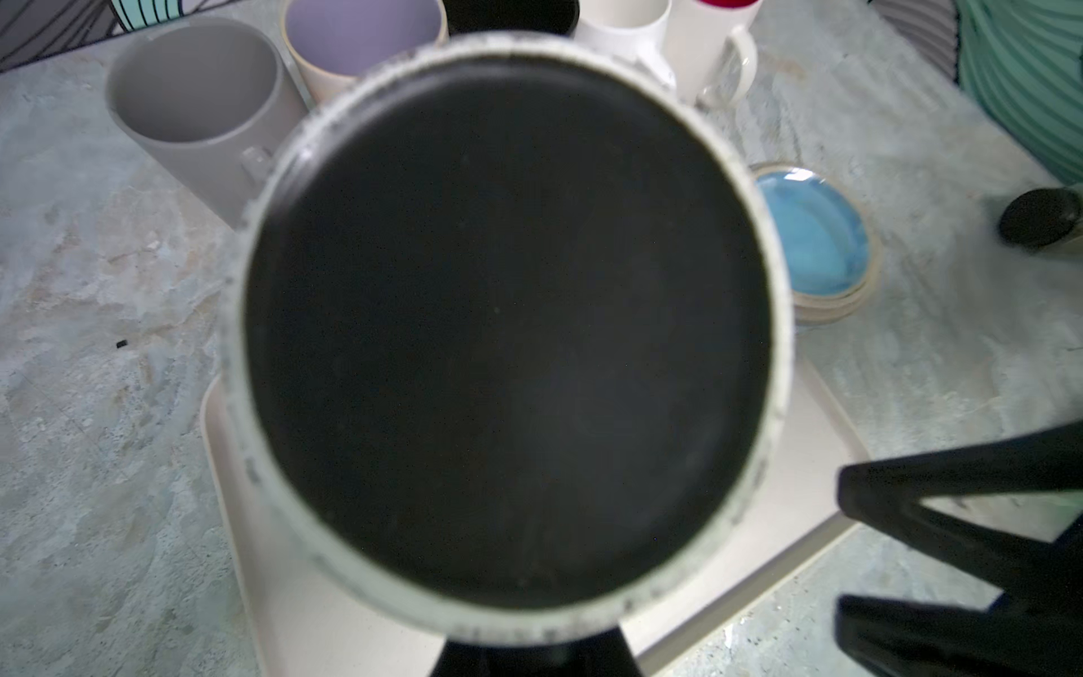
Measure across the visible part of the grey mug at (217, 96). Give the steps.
Real size ≈ 8.1 cm
Endpoints: (159, 162), (268, 39)
Size in pixels = √((268 − 159)² + (162 − 39)²) = 164 px
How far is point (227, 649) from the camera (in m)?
0.213
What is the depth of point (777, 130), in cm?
35.6
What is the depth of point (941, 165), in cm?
35.5
